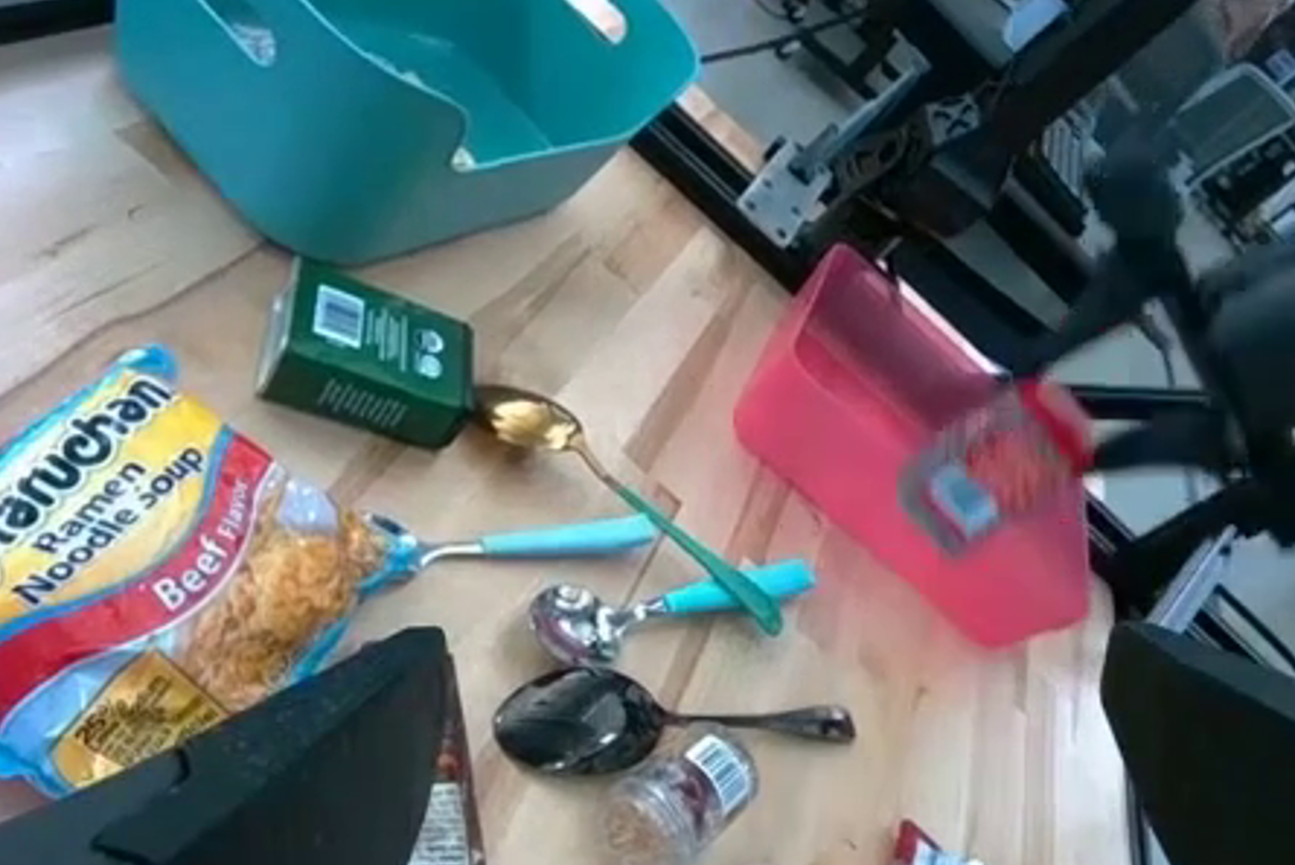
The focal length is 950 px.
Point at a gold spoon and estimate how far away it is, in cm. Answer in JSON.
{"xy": [528, 420], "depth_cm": 44.1}
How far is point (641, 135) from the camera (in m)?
0.693
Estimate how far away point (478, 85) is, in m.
0.602
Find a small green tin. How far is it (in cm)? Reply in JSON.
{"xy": [368, 359], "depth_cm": 38.5}
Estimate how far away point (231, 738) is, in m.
0.076
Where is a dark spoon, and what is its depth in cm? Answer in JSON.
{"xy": [580, 723], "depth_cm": 37.4}
